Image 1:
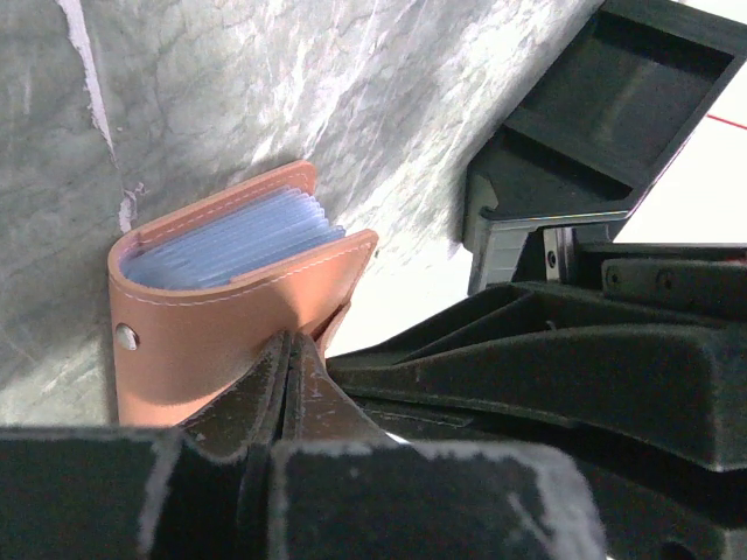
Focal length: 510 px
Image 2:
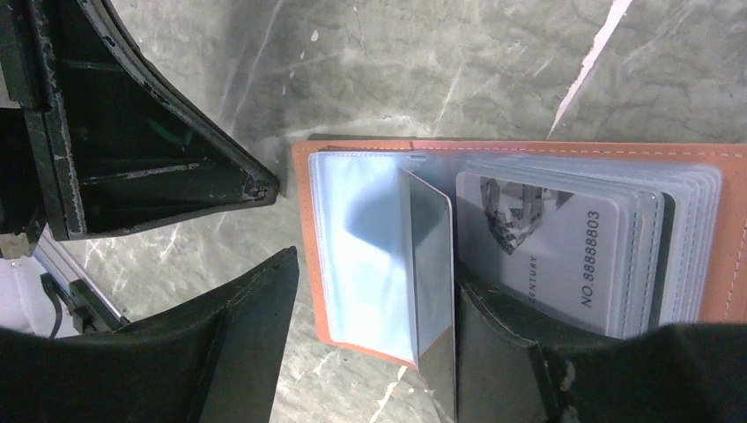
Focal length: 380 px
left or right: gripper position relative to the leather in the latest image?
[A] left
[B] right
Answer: A
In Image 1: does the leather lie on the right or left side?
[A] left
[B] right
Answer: A
